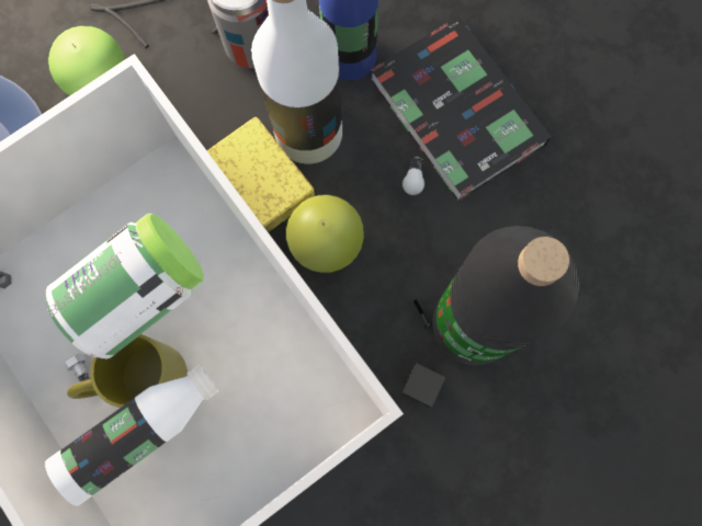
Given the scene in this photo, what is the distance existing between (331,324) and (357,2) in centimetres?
31.2

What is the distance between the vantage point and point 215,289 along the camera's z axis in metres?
0.795

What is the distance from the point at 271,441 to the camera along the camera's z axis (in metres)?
0.760

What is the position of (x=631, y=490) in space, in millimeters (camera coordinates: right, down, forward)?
(283, 230, 749)

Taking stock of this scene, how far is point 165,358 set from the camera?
27.19 inches

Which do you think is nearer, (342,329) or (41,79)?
(342,329)

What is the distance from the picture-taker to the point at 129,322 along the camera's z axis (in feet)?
2.067

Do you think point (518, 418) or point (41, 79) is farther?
point (41, 79)

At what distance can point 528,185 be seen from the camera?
2.690 ft

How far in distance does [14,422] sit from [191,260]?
0.767 feet

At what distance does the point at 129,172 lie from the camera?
0.825m

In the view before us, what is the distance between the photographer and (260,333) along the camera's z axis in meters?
0.784

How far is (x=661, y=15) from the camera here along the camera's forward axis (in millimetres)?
863

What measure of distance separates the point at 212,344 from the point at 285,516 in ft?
0.627

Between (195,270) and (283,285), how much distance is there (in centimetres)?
15.5

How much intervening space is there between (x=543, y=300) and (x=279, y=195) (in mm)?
354

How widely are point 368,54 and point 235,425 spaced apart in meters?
0.420

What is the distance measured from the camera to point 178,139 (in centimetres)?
83.3

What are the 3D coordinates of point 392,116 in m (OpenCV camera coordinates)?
(0.047, -0.166, 0.839)

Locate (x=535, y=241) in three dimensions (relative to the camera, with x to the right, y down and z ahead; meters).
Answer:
(0.121, -0.014, 0.486)
